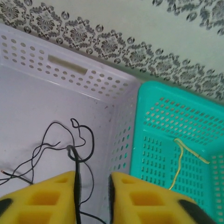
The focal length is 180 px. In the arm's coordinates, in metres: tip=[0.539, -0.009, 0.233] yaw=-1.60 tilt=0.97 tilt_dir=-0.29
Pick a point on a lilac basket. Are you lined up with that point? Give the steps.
Lilac basket: at (69, 65)
Spot straight below the gripper: (44, 196)
Offset right in the image ~ 0.007 m
Offset up in the image ~ 0.197 m
Image right, in the arm's axes = (cos(yaw), sin(yaw)) = (cos(-1.60), sin(-1.60)) = (-0.029, -1.000)
Image up, in the arm's axes = (-sin(yaw), cos(yaw)) = (1.000, -0.029)
Move = offset right * image right + offset up * image up = 0.007 * (-0.029, -1.000) + 0.197 * (1.000, -0.029) = (0.197, -0.013) m
New position = tip + move = (0.539, -0.009) + (0.197, -0.013) = (0.736, -0.022) m
Distance to move = sqrt(0.197**2 + (-0.013)**2) = 0.197 m
Lined up (within 0.02 m)? 0.197 >= 0.02, so no
